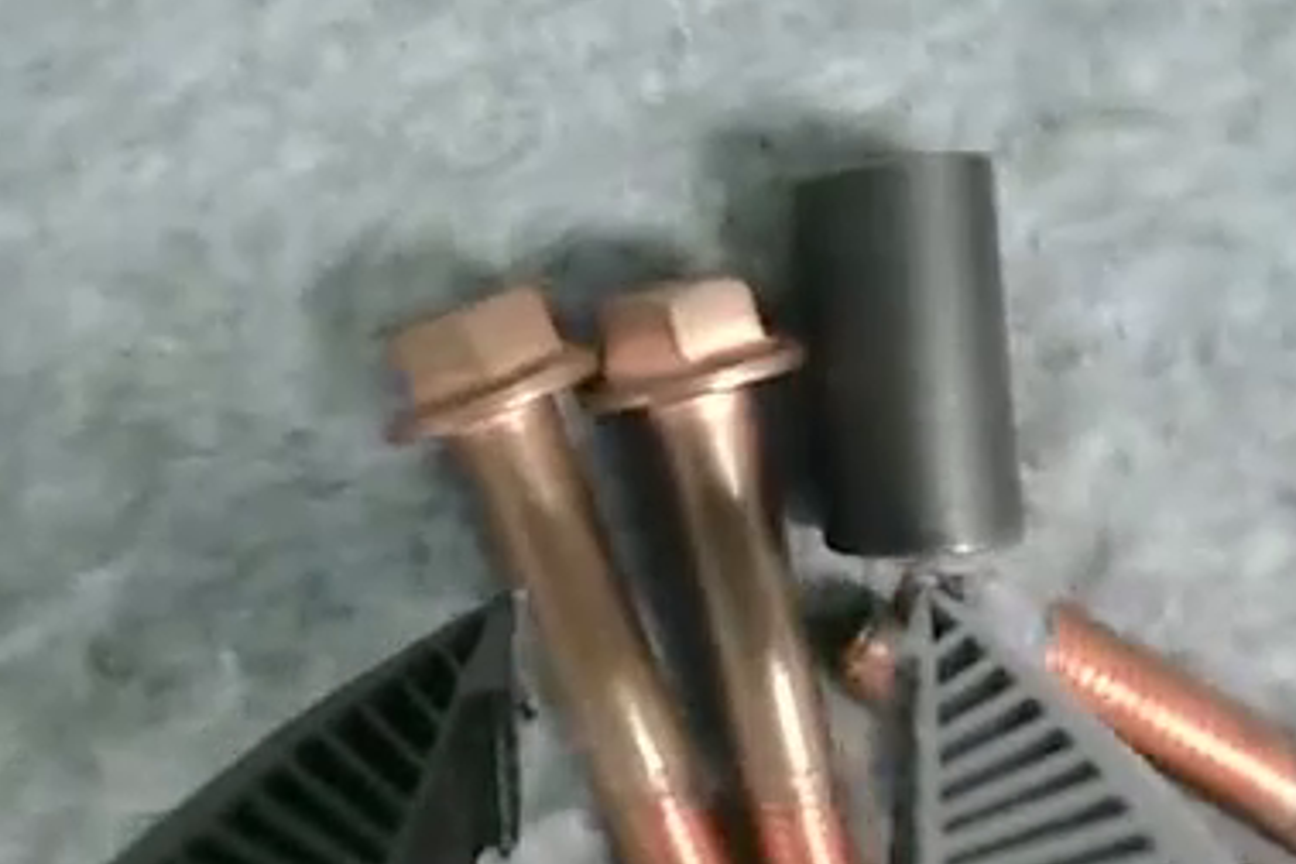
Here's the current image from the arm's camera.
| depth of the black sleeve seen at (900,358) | 12.9cm |
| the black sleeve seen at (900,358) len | 3.3cm |
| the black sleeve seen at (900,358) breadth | 1.7cm |
